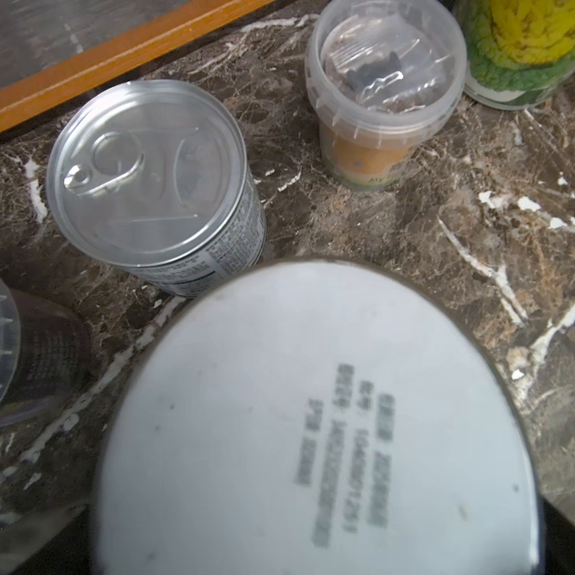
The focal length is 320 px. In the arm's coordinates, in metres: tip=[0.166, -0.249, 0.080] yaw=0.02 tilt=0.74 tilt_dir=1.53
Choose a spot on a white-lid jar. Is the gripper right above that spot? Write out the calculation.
White-lid jar: pixel (318, 423)
Going straight down, the gripper lands at: (315, 425)
Offset right in the picture ≈ -0.004 m
Offset up in the picture ≈ 0.015 m
Picture right, in the arm's axes = (cos(yaw), sin(yaw)) = (cos(0.02), sin(0.02)) = (1.000, 0.020)
Picture up, in the arm's axes = (-sin(yaw), cos(yaw)) = (-0.020, 1.000)
Move = offset right × picture right + offset up × picture up = -0.004 × (1.000, 0.020) + 0.015 × (-0.020, 1.000) = (-0.004, 0.015) m
New position = tip + move = (0.166, -0.249) + (-0.004, 0.015) = (0.162, -0.234) m
Length of the move = √((-0.004)² + 0.015²) = 0.016 m
Lined up (within 0.02 m)? 0.016 < 0.02, so yes
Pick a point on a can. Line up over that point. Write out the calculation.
Can: pixel (149, 184)
Going straight down, the gripper lands at: (315, 425)
Offset right in the picture ≈ -0.067 m
Offset up in the picture ≈ 0.091 m
Picture right, in the arm's axes = (cos(yaw), sin(yaw)) = (cos(0.02), sin(0.02)) = (1.000, 0.020)
Picture up, in the arm's axes = (-sin(yaw), cos(yaw)) = (-0.020, 1.000)
Move = offset right × picture right + offset up × picture up = -0.067 × (1.000, 0.020) + 0.091 × (-0.020, 1.000) = (-0.069, 0.090) m
New position = tip + move = (0.166, -0.249) + (-0.069, 0.090) = (0.097, -0.159) m
Length of the move = √((-0.069)² + 0.090²) = 0.113 m
Lined up already (within 0.02 m)? 0.113 ≥ 0.02, so no
